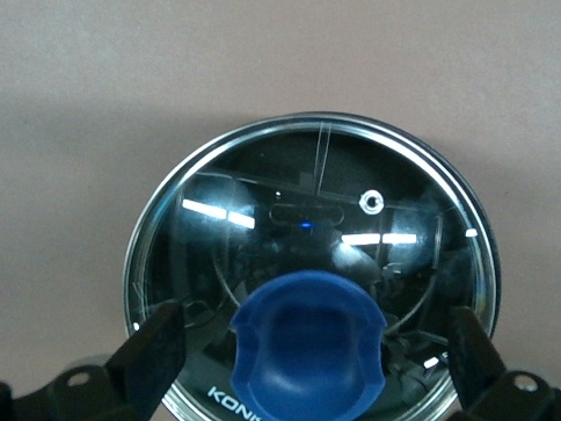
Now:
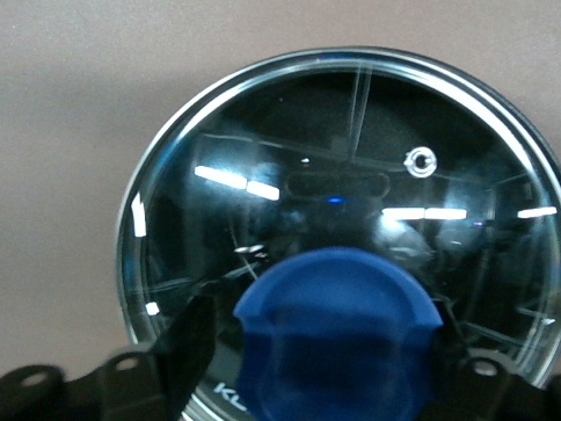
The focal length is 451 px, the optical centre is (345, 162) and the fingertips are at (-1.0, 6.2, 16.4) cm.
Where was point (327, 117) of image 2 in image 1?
[296, 159]
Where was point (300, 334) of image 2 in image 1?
[278, 338]
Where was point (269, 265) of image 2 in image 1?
[256, 285]
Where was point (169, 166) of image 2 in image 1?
[169, 206]
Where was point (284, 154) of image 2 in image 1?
[260, 189]
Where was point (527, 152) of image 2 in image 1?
[455, 192]
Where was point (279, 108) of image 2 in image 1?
[257, 152]
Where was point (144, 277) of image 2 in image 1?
[146, 299]
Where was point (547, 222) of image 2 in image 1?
[472, 245]
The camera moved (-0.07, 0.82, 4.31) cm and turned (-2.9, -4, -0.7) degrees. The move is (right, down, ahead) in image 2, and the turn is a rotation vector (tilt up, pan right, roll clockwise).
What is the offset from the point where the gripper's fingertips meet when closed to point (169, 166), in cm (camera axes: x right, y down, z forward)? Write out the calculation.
In image 1: (169, 206)
Lens distortion: small
With the camera's turn undone = (169, 206) rotated by (2.9, 4, 0.7) degrees = (205, 180)
Parallax in x = 205 - 169 = 36 px
Pixels from centre = 205 - 345 = -140 px
Depth = (focal length * move right - pixels from centre * move ahead) / parallax = (451 * (-0.07) - (-140) * 4.31) / 36 = (-31.57 - (-603.4)) / 36 = 571.83 / 36 = 15.9 cm
Right of the camera = (x - centre x) * depth / focal length = (169 - 345) * 15.9 / 451 = -6.2 cm
Down from the camera = (y - centre y) * depth / focal length = (166 - 162) * 15.9 / 451 = 0.1 cm
From the fingertips = (right, down, depth) - fingertips = (-6.2, 0.1, 15.9) - (-1.0, 6.2, 16.4) = (-5.2, -6.1, -0.5) cm
If I closed now, would that point be between the fingertips? no
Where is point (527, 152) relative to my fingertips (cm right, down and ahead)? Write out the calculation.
In image 1: (455, 192)
Lens distortion: small
With the camera's turn undone = (455, 192) rotated by (2.9, 4, 0.7) degrees = (488, 171)
Parallax in x = 488 - 527 = -39 px
Pixels from centre = 488 - 345 = 143 px
Depth = (focal length * move right - pixels from centre * move ahead) / parallax = (451 * (-0.07) - 143 * 4.31) / (-39) = (-31.57 - 616.33) / (-39) = -647.9 / (-39) = 16.6 cm
Right of the camera = (x - centre x) * depth / focal length = (527 - 345) * 16.6 / 451 = 6.7 cm
Down from the camera = (y - centre y) * depth / focal length = (152 - 162) * 16.6 / 451 = -0.4 cm
From the fingertips = (right, down, depth) - fingertips = (6.7, -0.4, 16.6) - (-1.0, 6.2, 16.4) = (7.7, -6.6, 0.2) cm
If I closed now, would that point be between the fingertips? no
